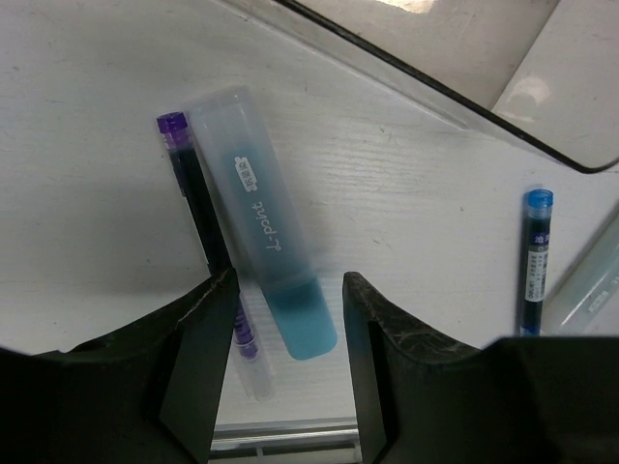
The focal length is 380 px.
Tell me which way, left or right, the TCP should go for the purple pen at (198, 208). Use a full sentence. In the photo, the purple pen at (198, 208) is found to the left of the gripper.
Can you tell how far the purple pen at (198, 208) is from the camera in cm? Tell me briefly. The purple pen at (198, 208) sits 14 centimeters from the camera.
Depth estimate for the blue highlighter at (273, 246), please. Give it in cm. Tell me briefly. The blue highlighter at (273, 246) sits 15 centimeters from the camera.
